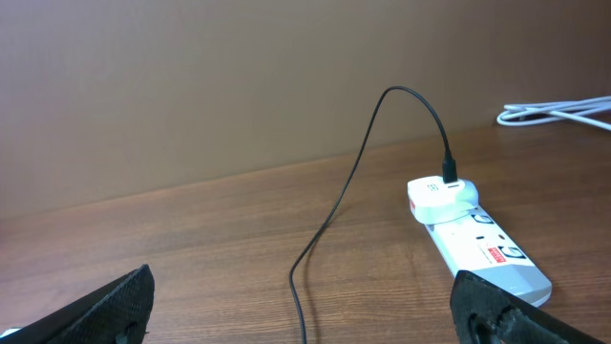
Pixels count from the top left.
[request] How deep is the socket @ 482,243 relative to the fingertips, in the gripper's pointing direction?
[reply] 17.2 cm
[request] The socket @ 482,243 - right of the hand or not?
[reply] yes
